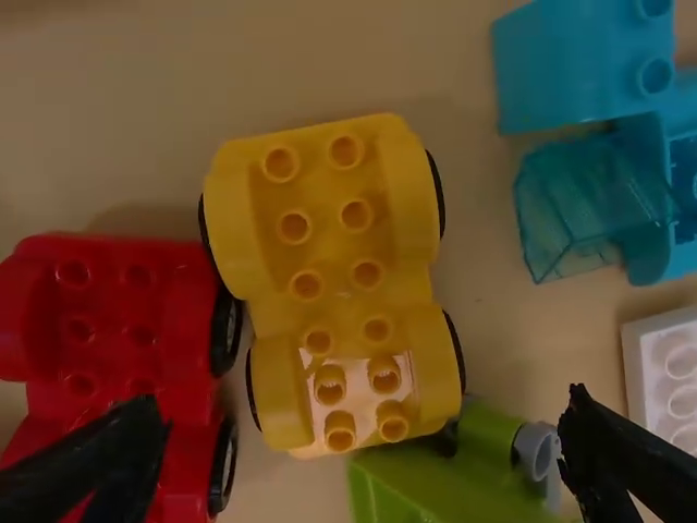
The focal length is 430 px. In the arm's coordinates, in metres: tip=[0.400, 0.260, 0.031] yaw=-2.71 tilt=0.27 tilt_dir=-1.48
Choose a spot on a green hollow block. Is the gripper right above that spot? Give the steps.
Green hollow block: pixel (405, 482)
Going straight down, the gripper lands at: (351, 368)
Offset right in the picture ≈ 0.016 m
Offset up in the picture ≈ -0.038 m
Picture right, in the arm's axes = (cos(yaw), sin(yaw)) = (cos(-2.71), sin(-2.71)) = (-0.908, -0.418)
Picture up, in the arm's axes = (-sin(yaw), cos(yaw)) = (0.418, -0.908)
Move = offset right × picture right + offset up × picture up = 0.016 × (-0.908, -0.418) + (-0.038) × (0.418, -0.908) = (-0.030, 0.028) m
Goal = tip + move = (0.400, 0.260) + (-0.030, 0.028) = (0.370, 0.288) m
Distance to move = √((-0.030)² + 0.028²) = 0.041 m
Lined up (within 0.02 m)? 0.041 ≥ 0.02, so no
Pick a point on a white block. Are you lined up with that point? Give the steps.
White block: pixel (659, 343)
Going straight down, the gripper lands at: (351, 368)
Offset right in the picture ≈ 0.107 m
Offset up in the picture ≈ -0.003 m
Picture right, in the arm's axes = (cos(yaw), sin(yaw)) = (cos(-2.71), sin(-2.71)) = (-0.908, -0.418)
Picture up, in the arm's axes = (-sin(yaw), cos(yaw)) = (0.418, -0.908)
Move = offset right × picture right + offset up × picture up = 0.107 × (-0.908, -0.418) + (-0.003) × (0.418, -0.908) = (-0.098, -0.042) m
Goal = tip + move = (0.400, 0.260) + (-0.098, -0.042) = (0.302, 0.218) m
Distance to move = √((-0.098)² + (-0.042)²) = 0.107 m
Lined up (within 0.02 m)? 0.107 ≥ 0.02, so no
